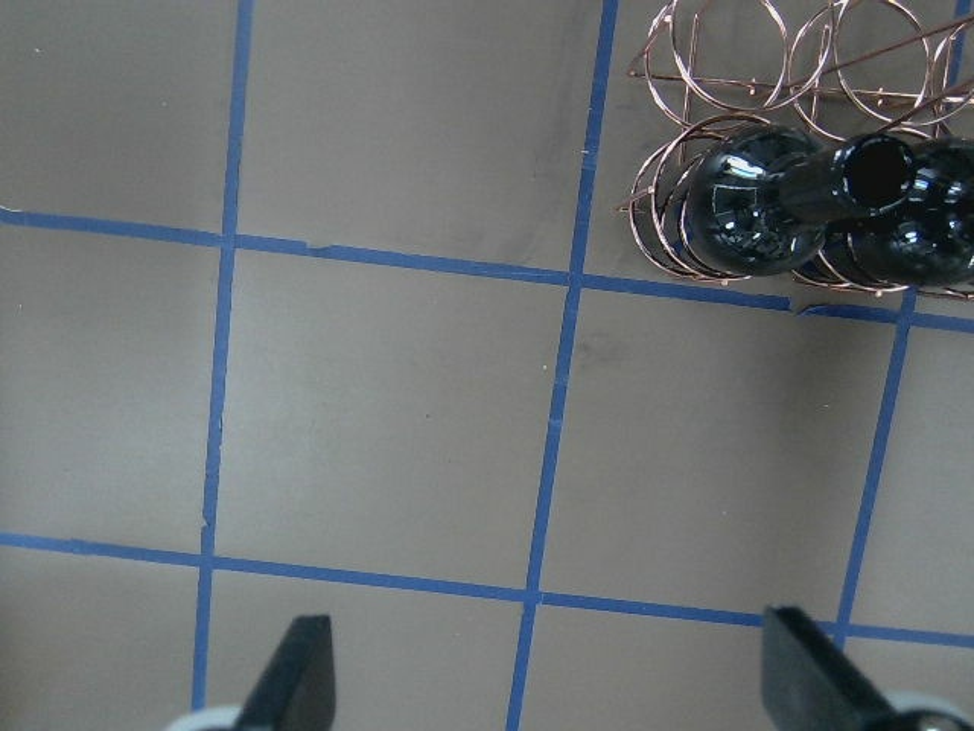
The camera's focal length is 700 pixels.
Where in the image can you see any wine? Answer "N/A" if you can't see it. column 754, row 206
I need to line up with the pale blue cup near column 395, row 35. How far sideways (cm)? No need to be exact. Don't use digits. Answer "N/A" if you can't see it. N/A
